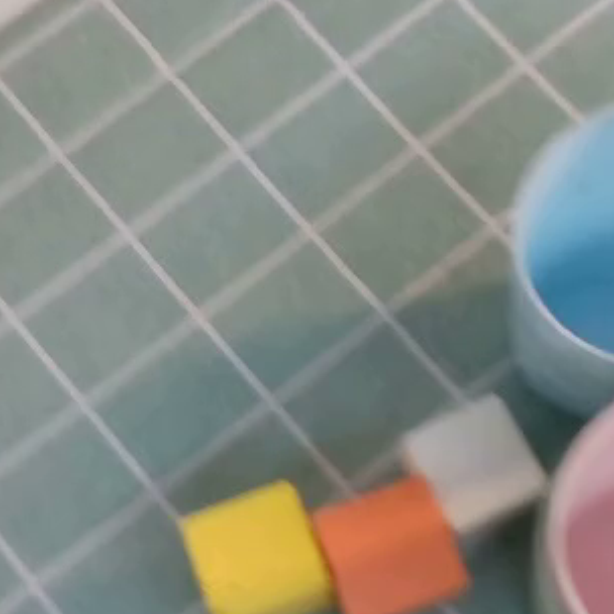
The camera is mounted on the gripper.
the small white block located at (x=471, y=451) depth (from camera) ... 37.5 cm
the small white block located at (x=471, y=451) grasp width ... 3.2 cm
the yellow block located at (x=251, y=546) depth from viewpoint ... 36.1 cm
